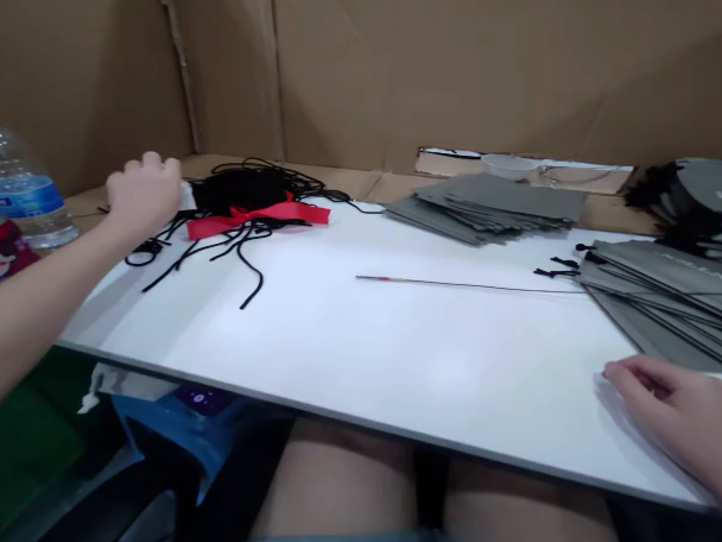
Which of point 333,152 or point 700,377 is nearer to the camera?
point 700,377

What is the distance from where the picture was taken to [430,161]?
74.2 cm

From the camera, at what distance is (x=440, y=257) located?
0.503m

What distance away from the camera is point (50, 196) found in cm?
45.0

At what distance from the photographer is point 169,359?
36.4 centimetres

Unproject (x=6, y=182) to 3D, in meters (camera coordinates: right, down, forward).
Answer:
(-0.408, -0.136, 0.424)

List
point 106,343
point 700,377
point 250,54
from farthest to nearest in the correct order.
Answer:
point 250,54 > point 106,343 > point 700,377

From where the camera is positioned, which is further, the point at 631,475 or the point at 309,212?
the point at 309,212

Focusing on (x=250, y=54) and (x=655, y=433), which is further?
(x=250, y=54)

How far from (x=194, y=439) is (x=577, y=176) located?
96.4 centimetres

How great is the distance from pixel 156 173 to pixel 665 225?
0.730 metres

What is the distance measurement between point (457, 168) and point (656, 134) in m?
0.350

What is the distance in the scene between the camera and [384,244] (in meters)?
0.524

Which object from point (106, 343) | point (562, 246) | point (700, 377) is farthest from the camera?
point (562, 246)

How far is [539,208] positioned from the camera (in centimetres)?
55.2

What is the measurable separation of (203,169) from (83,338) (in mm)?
509

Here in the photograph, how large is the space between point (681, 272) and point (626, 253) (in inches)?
2.38

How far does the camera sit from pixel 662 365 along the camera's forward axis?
0.301m

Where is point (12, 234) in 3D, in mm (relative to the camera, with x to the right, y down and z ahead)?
(-360, -53, 396)

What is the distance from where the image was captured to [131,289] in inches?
17.26

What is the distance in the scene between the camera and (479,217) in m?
0.556

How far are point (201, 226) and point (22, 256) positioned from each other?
190 mm

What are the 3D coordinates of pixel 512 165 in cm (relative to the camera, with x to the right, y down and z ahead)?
(32.0, -29.4, 73.6)
